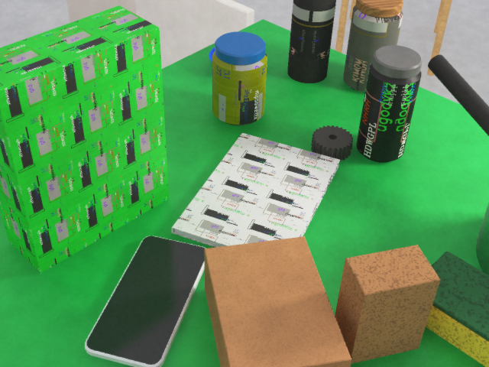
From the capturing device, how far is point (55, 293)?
2.213 ft

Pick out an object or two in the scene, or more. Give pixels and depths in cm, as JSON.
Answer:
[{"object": "jar", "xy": [369, 37], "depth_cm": 91.7}, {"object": "book", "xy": [257, 194], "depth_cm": 78.6}]

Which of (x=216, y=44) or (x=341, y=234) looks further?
(x=216, y=44)

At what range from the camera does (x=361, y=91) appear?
0.973 meters

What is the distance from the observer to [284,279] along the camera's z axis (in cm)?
61.7

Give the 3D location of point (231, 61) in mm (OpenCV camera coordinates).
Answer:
(-17, -153, 842)

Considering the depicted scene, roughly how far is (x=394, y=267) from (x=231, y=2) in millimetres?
1503

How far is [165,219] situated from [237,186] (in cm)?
9.5

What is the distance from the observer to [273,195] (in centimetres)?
78.6

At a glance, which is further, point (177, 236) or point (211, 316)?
point (177, 236)

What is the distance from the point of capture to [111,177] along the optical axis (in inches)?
27.53

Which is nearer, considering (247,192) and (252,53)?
(247,192)

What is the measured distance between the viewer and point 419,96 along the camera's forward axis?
976mm

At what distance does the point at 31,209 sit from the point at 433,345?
0.406 m

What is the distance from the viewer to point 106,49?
61.2 centimetres

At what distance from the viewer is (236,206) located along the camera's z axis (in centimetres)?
76.9

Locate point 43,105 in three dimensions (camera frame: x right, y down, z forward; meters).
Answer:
(-0.178, -0.069, 0.592)

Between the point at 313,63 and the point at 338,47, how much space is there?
1815mm
